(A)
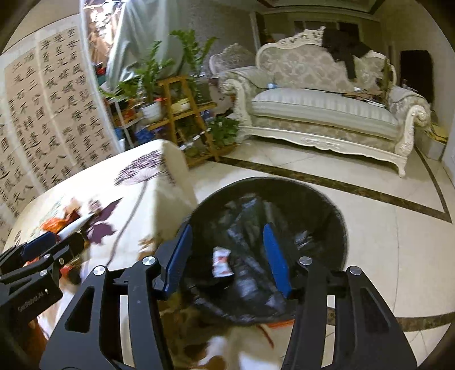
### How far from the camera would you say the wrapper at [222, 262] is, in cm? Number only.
29.8

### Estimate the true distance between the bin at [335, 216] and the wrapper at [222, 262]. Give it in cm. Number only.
21.5

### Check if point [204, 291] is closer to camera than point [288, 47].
yes

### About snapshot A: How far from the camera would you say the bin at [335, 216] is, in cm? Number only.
24.9

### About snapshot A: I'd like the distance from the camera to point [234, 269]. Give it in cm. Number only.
28.5

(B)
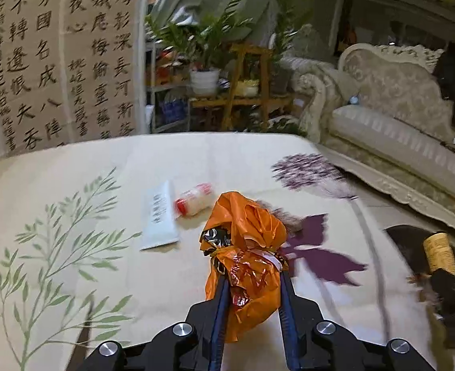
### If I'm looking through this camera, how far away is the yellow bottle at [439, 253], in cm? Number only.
13.7

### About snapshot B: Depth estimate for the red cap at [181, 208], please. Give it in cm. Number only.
24.4

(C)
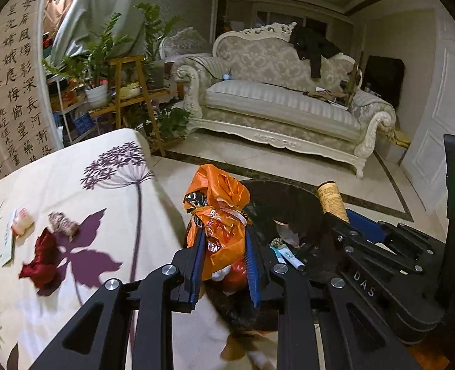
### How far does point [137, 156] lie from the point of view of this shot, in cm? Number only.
27.0

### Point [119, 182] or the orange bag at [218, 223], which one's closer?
orange bag at [218, 223]

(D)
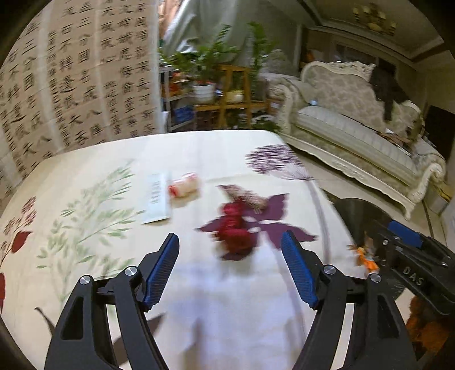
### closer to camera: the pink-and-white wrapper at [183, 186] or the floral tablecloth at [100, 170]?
pink-and-white wrapper

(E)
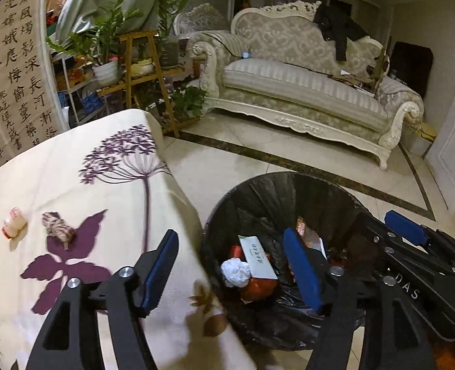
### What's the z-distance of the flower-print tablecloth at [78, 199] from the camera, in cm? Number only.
17.2

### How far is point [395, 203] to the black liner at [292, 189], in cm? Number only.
127.7

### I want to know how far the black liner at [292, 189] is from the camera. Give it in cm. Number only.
32.7

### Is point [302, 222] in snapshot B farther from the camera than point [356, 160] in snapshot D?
no

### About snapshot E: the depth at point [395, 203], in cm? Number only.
100.7

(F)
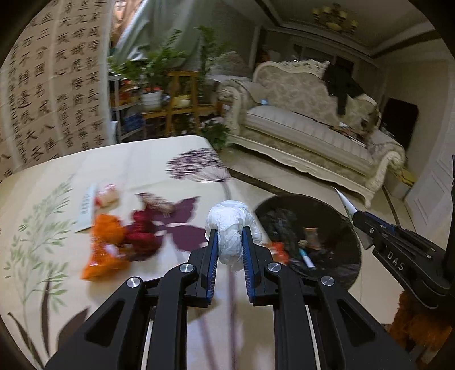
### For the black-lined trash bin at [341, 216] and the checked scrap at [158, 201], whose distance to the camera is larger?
black-lined trash bin

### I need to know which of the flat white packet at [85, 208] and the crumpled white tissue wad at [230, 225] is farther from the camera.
flat white packet

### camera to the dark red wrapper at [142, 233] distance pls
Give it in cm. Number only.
17.1

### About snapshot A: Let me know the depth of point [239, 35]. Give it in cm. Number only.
295.4

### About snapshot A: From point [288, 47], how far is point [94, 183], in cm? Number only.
215.4

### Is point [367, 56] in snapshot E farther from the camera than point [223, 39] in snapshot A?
no

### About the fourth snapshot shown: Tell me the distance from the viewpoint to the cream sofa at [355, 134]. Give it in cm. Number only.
109.7

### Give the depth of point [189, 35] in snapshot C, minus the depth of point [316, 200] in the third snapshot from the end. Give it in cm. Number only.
242.3

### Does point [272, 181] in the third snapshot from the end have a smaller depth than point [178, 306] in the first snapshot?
no

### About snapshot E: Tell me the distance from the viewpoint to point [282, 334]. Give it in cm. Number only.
16.9

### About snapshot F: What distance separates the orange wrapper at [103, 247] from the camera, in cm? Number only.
13.5

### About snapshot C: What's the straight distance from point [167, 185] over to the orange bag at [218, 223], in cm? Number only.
109.7

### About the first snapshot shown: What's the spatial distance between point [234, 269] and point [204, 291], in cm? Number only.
8.4

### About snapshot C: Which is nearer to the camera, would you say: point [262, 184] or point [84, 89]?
point [262, 184]

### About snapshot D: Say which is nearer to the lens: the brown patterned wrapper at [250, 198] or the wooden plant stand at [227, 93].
brown patterned wrapper

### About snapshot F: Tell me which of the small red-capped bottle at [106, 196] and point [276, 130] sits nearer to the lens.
small red-capped bottle at [106, 196]

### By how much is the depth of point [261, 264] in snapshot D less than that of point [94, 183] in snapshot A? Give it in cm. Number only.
16.8

